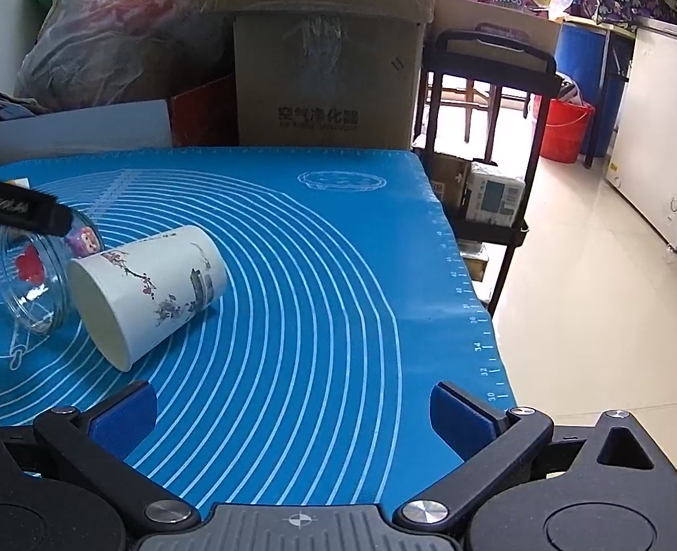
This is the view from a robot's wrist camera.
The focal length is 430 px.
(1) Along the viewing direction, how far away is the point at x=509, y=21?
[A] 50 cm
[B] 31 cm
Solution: A
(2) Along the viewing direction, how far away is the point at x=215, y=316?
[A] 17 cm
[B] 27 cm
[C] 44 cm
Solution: B
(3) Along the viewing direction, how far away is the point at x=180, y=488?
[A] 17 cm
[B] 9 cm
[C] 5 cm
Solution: A
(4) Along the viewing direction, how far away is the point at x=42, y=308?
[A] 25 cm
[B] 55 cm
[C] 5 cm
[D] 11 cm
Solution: A
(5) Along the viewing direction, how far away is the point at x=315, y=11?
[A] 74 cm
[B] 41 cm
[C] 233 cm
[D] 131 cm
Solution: B
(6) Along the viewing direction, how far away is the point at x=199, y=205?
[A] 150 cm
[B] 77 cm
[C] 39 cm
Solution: C
